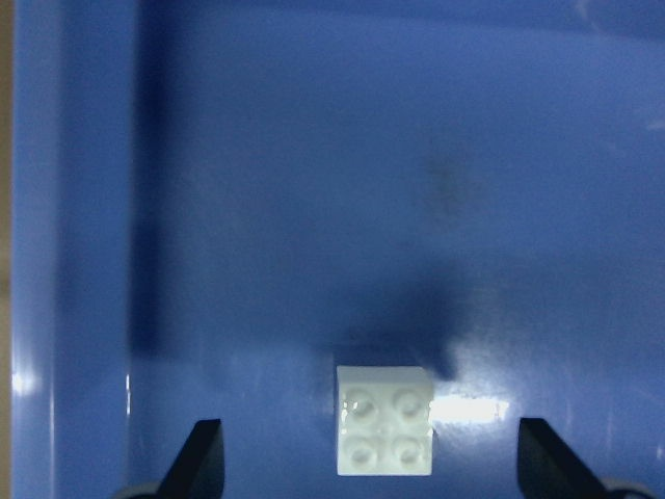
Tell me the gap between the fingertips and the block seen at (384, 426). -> 0.4 cm
